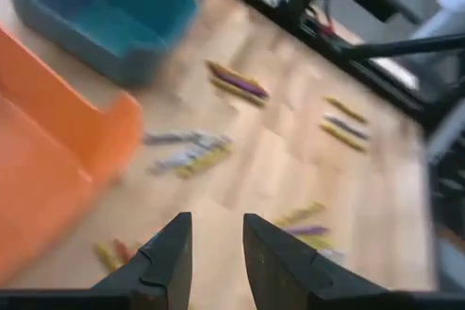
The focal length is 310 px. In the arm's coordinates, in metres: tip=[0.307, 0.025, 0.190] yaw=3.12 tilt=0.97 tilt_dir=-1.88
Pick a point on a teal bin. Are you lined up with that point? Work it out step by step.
Teal bin: pixel (120, 33)
Spot straight below the gripper: (117, 307)
Error right in the picture ≈ -0.045 m
Error up in the picture ≈ 0.342 m
Picture right, in the arm's axes = (cos(yaw), sin(yaw)) = (cos(3.12), sin(3.12)) = (-1.000, 0.022)
Picture up, in the arm's axes = (-sin(yaw), cos(yaw)) = (-0.022, -1.000)
Move = error right · picture right + error up · picture up = -0.045 · (-1.000, 0.022) + 0.342 · (-0.022, -1.000) = (0.037, -0.343) m
Target = tip + move = (0.307, 0.025) + (0.037, -0.343) = (0.344, -0.318) m
Length of the move = √(0.037² + (-0.343)²) = 0.345 m
Lined up (within 0.02 m)? 0.345 ≥ 0.02, so no
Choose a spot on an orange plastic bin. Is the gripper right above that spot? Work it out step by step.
Orange plastic bin: pixel (7, 152)
Spot straight below the gripper: (117, 307)
Error right in the picture ≈ -0.121 m
Error up in the picture ≈ 0.125 m
Picture right, in the arm's axes = (cos(yaw), sin(yaw)) = (cos(3.12), sin(3.12)) = (-1.000, 0.022)
Picture up, in the arm's axes = (-sin(yaw), cos(yaw)) = (-0.022, -1.000)
Move = error right · picture right + error up · picture up = -0.121 · (-1.000, 0.022) + 0.125 · (-0.022, -1.000) = (0.118, -0.128) m
Target = tip + move = (0.307, 0.025) + (0.118, -0.128) = (0.425, -0.103) m
Length of the move = √(0.118² + (-0.128)²) = 0.174 m
Lined up (within 0.02 m)? 0.174 ≥ 0.02, so no
